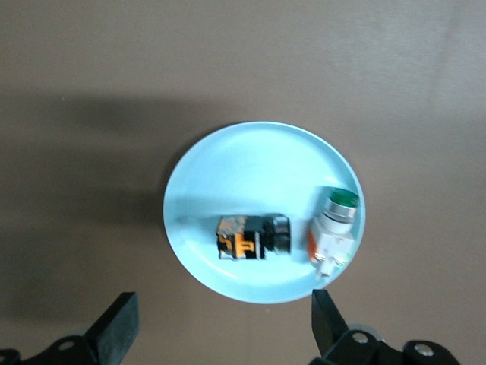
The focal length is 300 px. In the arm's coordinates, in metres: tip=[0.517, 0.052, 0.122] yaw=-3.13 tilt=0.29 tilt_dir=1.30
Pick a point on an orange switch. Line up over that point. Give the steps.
Orange switch: at (247, 236)
Going straight down, the gripper lands at: (245, 204)
Offset right in the image ≈ 0.004 m
Offset up in the image ≈ -0.016 m
Image right, in the arm's axes = (cos(yaw), sin(yaw)) = (cos(-3.13), sin(-3.13)) = (-1.000, -0.012)
Image up, in the arm's axes = (-sin(yaw), cos(yaw)) = (0.012, -1.000)
Move = offset right × image right + offset up × image up = 0.004 × (-1.000, -0.012) + (-0.016) × (0.012, -1.000) = (-0.004, 0.016) m
Target = tip + move = (0.517, 0.052) + (-0.004, 0.016) = (0.513, 0.068) m
Distance to move = √((-0.004)² + 0.016²) = 0.016 m
Lined up before moving (within 0.02 m)? 0.016 < 0.02, so yes
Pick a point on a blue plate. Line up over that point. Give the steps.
Blue plate: at (250, 168)
Going straight down, the gripper lands at: (245, 204)
Offset right in the image ≈ 0.005 m
Offset up in the image ≈ 0.036 m
Image right, in the arm's axes = (cos(yaw), sin(yaw)) = (cos(-3.13), sin(-3.13)) = (-1.000, -0.012)
Image up, in the arm's axes = (-sin(yaw), cos(yaw)) = (0.012, -1.000)
Move = offset right × image right + offset up × image up = 0.005 × (-1.000, -0.012) + 0.036 × (0.012, -1.000) = (-0.005, -0.036) m
Target = tip + move = (0.517, 0.052) + (-0.005, -0.036) = (0.512, 0.016) m
Distance to move = √((-0.005)² + (-0.036)²) = 0.036 m
Lined up before moving (within 0.02 m)? 0.036 ≥ 0.02, so no
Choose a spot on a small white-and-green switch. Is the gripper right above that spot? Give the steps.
Small white-and-green switch: at (334, 229)
Going straight down, the gripper lands at: (245, 204)
Offset right in the image ≈ 0.079 m
Offset up in the image ≈ -0.009 m
Image right, in the arm's axes = (cos(yaw), sin(yaw)) = (cos(-3.13), sin(-3.13)) = (-1.000, -0.012)
Image up, in the arm's axes = (-sin(yaw), cos(yaw)) = (0.012, -1.000)
Move = offset right × image right + offset up × image up = 0.079 × (-1.000, -0.012) + (-0.009) × (0.012, -1.000) = (-0.079, 0.008) m
Target = tip + move = (0.517, 0.052) + (-0.079, 0.008) = (0.438, 0.060) m
Distance to move = √((-0.079)² + 0.008²) = 0.079 m
Lined up (within 0.02 m)? 0.079 ≥ 0.02, so no
